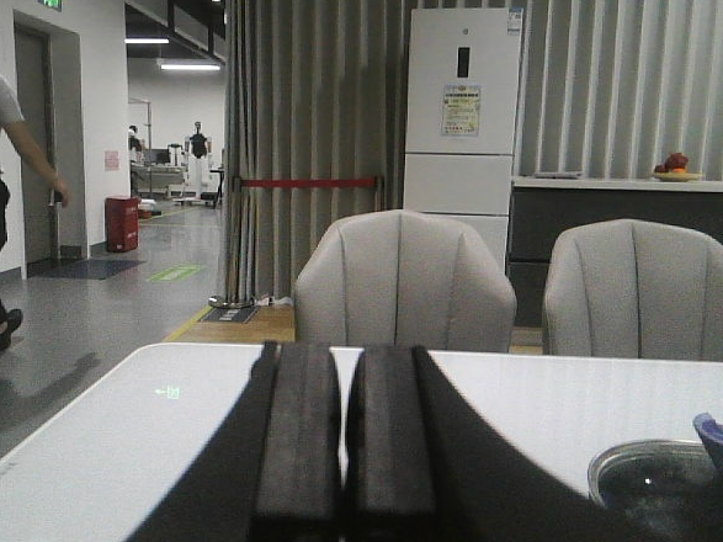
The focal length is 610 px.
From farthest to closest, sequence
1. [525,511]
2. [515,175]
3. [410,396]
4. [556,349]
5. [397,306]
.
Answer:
[515,175], [397,306], [556,349], [410,396], [525,511]

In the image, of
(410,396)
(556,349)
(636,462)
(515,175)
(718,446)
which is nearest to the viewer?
(410,396)

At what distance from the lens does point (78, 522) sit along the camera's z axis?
48.5 centimetres

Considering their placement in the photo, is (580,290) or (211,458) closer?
(211,458)

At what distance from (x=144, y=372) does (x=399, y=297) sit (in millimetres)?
613

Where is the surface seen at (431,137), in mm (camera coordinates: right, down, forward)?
(300, -572, 2585)

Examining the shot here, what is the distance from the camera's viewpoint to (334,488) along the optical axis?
0.09m

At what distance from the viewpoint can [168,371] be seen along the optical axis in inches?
31.91

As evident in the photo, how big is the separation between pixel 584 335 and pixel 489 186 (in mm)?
1467

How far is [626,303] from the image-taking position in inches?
49.86

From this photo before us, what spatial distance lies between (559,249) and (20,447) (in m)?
1.02

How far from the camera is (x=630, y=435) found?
671 mm

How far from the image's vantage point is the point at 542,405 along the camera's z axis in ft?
2.44

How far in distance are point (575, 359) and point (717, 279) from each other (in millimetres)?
502

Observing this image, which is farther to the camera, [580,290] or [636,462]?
[580,290]

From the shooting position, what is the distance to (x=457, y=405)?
3.89 inches

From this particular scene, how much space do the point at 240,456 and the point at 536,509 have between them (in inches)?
1.57

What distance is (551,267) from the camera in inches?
48.84

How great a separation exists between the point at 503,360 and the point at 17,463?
62.4cm

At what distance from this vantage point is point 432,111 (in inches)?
101.06

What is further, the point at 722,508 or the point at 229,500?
the point at 722,508

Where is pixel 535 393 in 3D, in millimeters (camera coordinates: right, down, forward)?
(218, 154, 780)

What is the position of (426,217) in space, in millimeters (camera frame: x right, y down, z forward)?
(143, -117, 1327)
